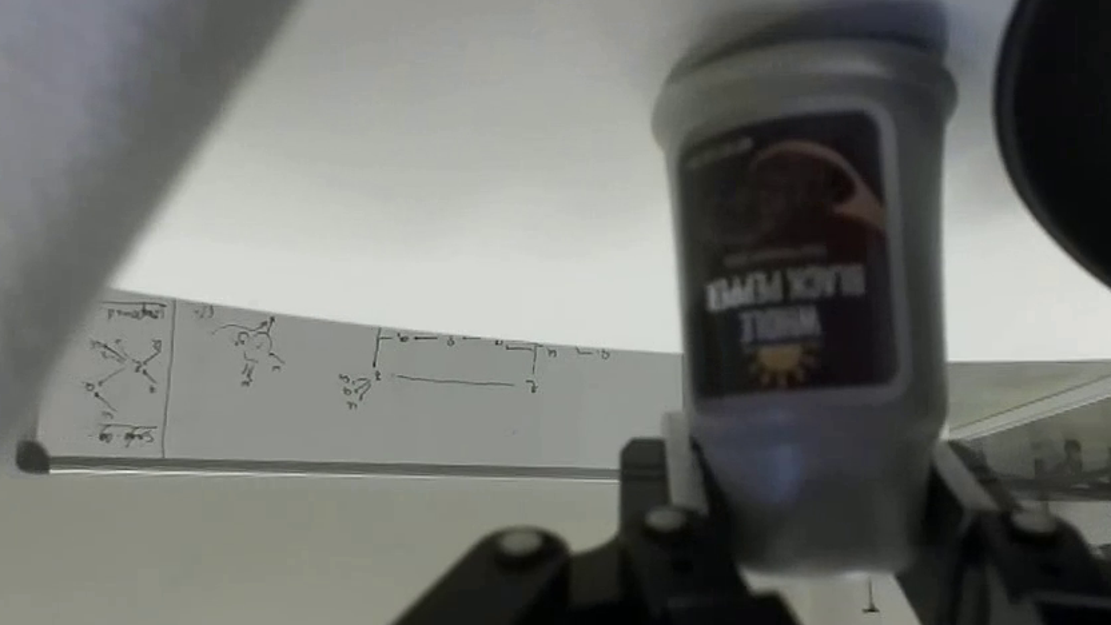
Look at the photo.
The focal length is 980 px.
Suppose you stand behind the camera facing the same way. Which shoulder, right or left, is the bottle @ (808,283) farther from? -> left
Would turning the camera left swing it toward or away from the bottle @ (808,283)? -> away from
